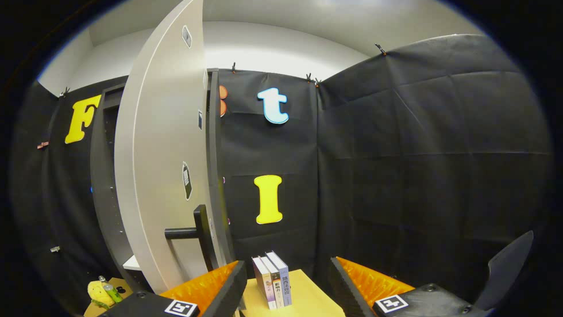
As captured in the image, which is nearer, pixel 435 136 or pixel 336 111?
pixel 435 136

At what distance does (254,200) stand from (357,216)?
24.00 inches

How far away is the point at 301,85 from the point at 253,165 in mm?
767

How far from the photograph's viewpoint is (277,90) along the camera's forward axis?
1196 millimetres

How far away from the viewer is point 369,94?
0.952 meters

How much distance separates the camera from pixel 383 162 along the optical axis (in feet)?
2.866

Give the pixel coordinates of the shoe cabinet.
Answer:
(104,186)

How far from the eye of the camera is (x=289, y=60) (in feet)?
4.355

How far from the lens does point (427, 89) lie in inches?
25.46

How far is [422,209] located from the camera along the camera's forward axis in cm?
65.8

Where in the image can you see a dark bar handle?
(193,232)

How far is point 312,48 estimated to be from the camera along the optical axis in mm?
1464

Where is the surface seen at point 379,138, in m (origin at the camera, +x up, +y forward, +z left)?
(0.133, 0.901, -0.514)

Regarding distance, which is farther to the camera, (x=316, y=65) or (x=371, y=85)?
(x=316, y=65)

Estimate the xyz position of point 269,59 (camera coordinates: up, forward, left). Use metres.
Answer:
(0.875, 1.258, 0.097)

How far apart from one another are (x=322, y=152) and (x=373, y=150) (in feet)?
1.233

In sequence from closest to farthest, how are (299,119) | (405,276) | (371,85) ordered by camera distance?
(405,276) → (371,85) → (299,119)

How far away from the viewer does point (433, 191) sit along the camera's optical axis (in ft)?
2.057

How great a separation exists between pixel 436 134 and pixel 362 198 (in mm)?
566
